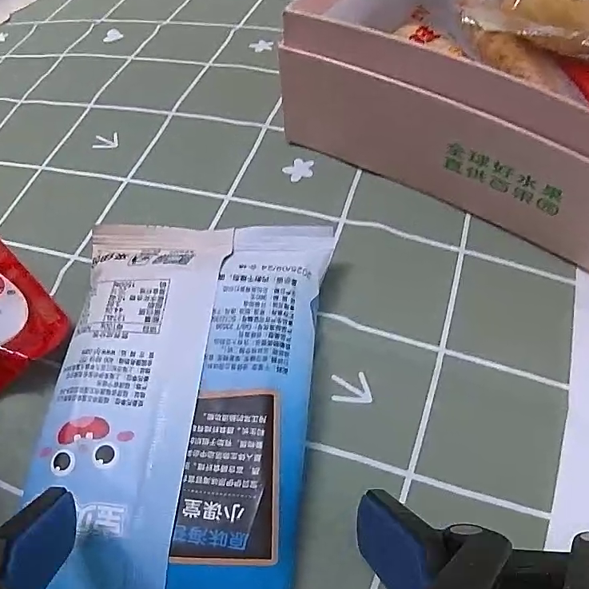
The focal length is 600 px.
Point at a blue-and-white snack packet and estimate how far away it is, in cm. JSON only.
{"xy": [174, 430], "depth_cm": 17.6}
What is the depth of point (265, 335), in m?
0.18
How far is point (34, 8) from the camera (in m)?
0.38
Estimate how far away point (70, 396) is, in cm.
18.9
